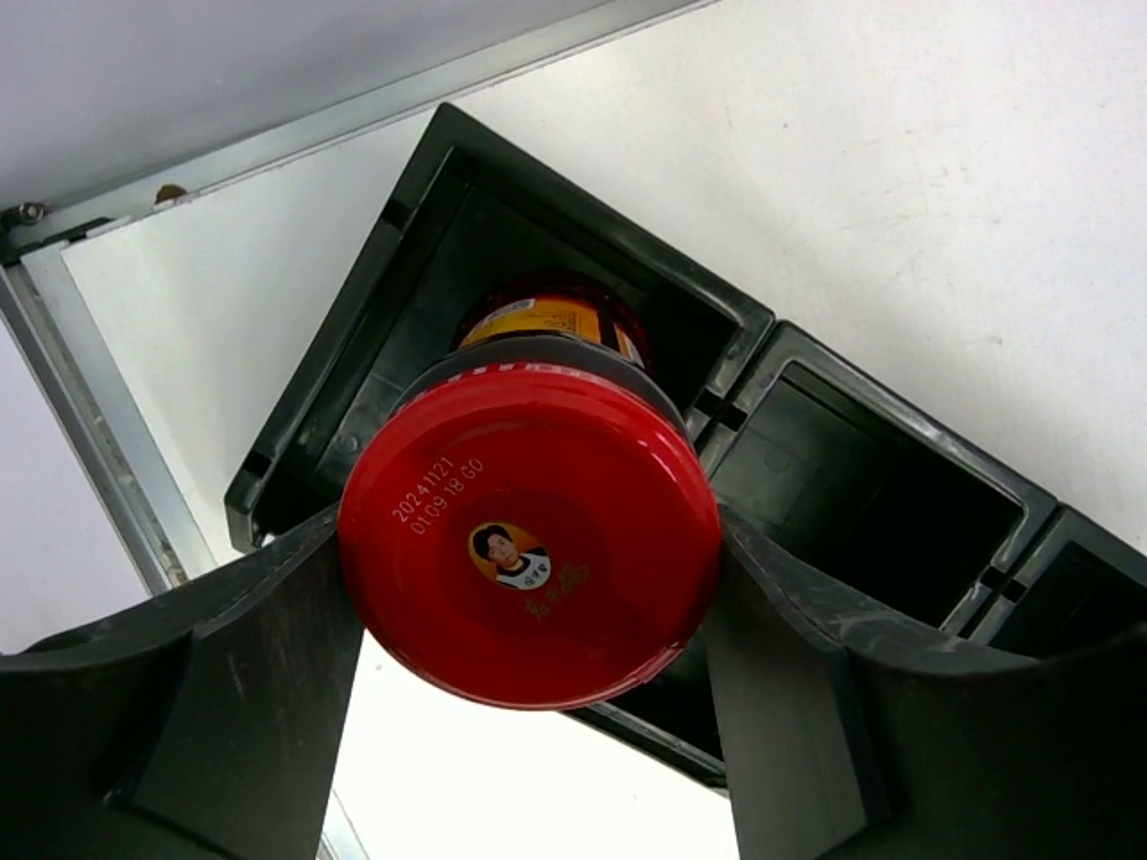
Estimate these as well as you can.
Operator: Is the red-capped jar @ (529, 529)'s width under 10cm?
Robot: yes
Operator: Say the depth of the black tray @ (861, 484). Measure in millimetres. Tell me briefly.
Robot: The distance between the lens and the black tray @ (861, 484) is 308mm.
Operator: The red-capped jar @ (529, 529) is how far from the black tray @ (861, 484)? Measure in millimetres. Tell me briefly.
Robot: The real-world distance between the black tray @ (861, 484) and the red-capped jar @ (529, 529) is approximately 236mm.
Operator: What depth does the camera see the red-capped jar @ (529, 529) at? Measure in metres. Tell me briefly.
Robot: The red-capped jar @ (529, 529) appears at a camera distance of 0.116m.
